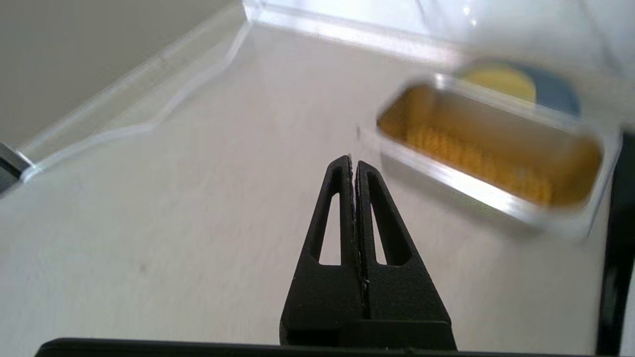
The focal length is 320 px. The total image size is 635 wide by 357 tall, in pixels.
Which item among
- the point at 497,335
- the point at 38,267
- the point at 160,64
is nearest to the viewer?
the point at 497,335

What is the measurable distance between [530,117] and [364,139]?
0.21 meters

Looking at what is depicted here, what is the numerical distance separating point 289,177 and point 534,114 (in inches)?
12.22

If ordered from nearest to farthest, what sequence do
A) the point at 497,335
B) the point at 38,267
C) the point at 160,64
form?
the point at 497,335 < the point at 38,267 < the point at 160,64

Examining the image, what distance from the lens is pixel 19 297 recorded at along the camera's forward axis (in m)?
0.40

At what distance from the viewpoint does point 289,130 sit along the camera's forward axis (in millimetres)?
523

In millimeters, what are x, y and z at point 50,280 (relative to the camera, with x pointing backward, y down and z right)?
(-415, 126, -348)

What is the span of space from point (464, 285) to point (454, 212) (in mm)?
87

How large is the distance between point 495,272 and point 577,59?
1.460 ft

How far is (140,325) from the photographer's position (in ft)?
1.17

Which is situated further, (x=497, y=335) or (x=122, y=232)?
(x=122, y=232)

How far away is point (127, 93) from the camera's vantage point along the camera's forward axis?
65.1cm

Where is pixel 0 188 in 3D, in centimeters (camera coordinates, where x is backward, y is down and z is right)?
(-54.3, 0.9, -53.9)

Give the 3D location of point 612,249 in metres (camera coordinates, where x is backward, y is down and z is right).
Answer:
(-0.326, 0.067, 0.299)

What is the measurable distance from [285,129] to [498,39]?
40.9 cm

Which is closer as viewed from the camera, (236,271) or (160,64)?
(236,271)

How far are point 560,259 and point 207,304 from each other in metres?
0.38

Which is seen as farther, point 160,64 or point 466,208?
point 160,64

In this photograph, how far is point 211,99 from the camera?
2.049ft

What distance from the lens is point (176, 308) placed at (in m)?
0.36

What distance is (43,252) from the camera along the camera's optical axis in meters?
0.45

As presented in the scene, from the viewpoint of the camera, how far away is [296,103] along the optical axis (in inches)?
22.46

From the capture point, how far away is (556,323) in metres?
0.28
